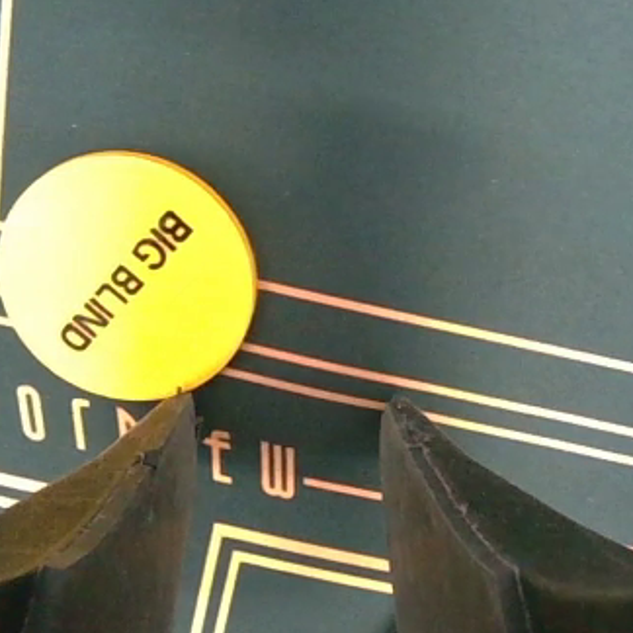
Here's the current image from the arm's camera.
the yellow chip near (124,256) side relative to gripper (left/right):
left
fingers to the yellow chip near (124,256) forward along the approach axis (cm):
1.5
